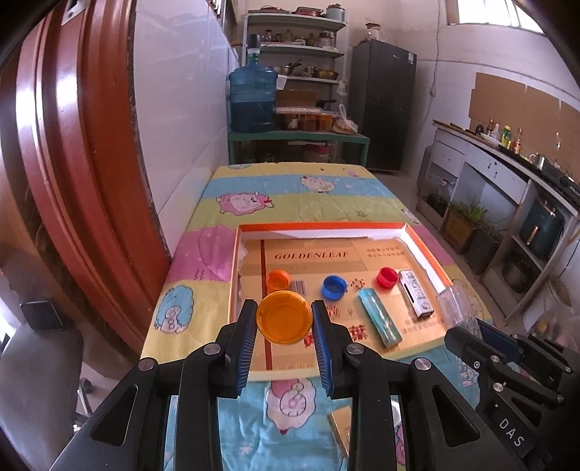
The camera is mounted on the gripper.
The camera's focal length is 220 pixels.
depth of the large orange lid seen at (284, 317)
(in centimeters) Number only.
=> 11.7
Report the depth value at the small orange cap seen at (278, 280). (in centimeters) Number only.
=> 27.9
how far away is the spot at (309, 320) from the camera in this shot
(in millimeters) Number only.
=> 116
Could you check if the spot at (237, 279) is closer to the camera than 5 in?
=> No.
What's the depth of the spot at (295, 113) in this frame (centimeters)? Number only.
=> 109.5
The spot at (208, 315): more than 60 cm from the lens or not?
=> No.
